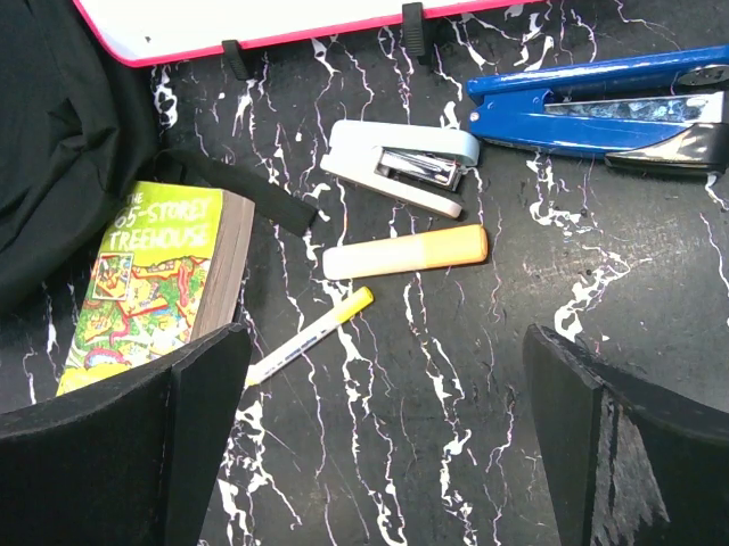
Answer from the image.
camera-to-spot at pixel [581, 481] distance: 0.097 m
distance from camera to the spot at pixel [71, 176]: 0.421 m
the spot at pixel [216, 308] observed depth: 0.384 m
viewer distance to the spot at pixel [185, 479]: 0.110 m
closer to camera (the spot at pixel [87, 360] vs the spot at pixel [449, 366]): the spot at pixel [449, 366]
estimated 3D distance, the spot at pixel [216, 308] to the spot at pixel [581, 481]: 0.326 m
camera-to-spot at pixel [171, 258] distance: 0.395 m
